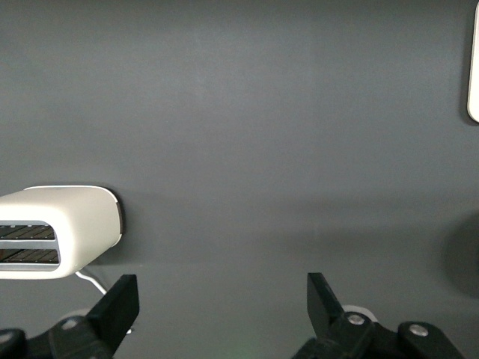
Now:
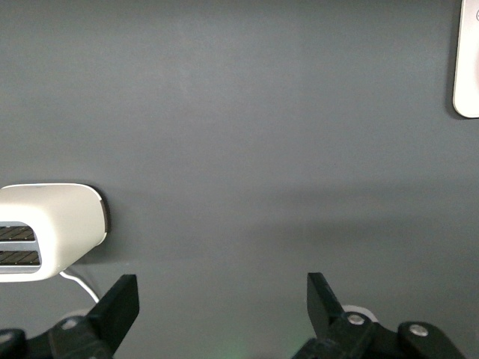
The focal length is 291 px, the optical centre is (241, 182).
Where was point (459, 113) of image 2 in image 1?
[474, 119]
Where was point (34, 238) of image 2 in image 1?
[54, 238]
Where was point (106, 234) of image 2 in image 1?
[121, 235]
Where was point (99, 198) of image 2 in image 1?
[116, 200]
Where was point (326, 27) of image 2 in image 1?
[339, 35]
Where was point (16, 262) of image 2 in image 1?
[36, 260]
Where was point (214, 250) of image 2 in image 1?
[226, 254]
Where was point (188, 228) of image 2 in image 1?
[200, 231]
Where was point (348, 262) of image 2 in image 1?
[360, 268]
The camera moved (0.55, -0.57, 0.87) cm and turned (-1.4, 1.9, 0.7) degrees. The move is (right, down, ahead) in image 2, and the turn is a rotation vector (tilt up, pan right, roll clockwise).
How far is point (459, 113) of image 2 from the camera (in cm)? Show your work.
In image 1: (474, 119)
Lens distortion: small
With the camera's turn undone = (474, 119) rotated by (1.4, -1.9, -0.7) degrees = (459, 110)
Shift in y = 110 − 113 = -3 px, too small to triangulate
Estimated depth ≈ 50.8 cm
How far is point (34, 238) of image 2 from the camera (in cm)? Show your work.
In image 1: (54, 238)
Lens distortion: small
With the camera's turn undone = (54, 238) rotated by (1.4, -1.9, -0.7) degrees = (42, 234)
Shift in x = 42 − 34 = 8 px, too small to triangulate
Estimated depth ≈ 45.8 cm
